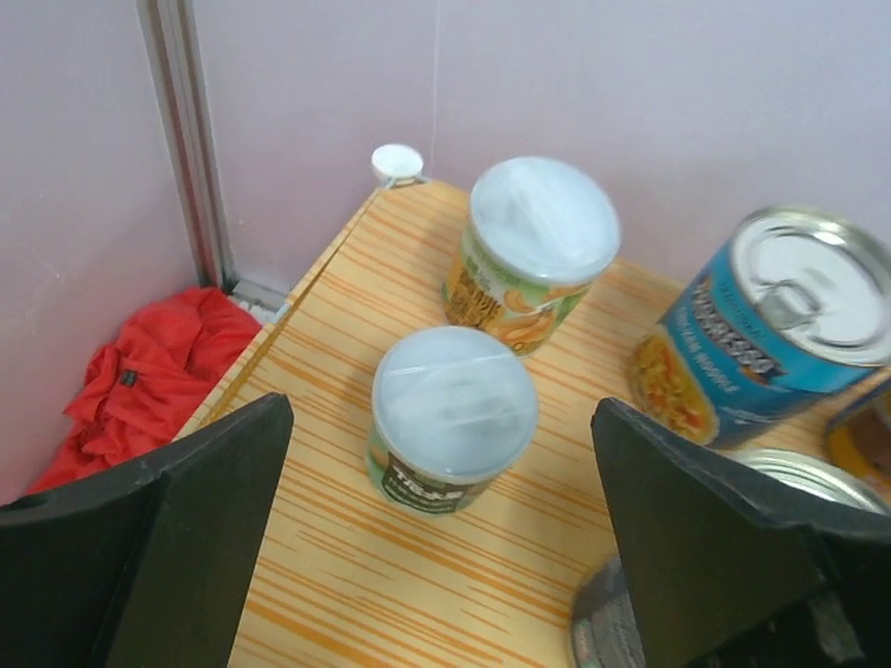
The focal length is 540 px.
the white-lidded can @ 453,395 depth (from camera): 21.9 cm
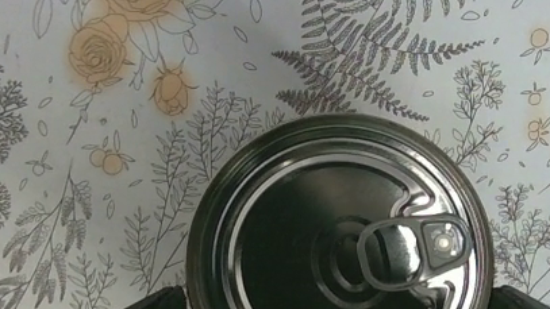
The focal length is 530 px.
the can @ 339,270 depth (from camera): 15.2 cm
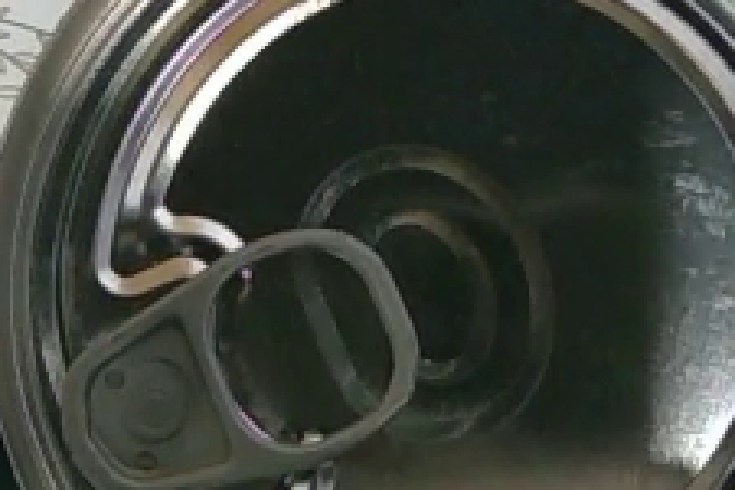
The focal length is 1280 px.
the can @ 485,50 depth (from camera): 11.6 cm
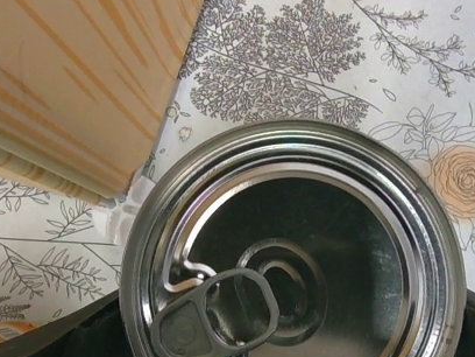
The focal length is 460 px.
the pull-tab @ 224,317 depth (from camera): 10.6 cm
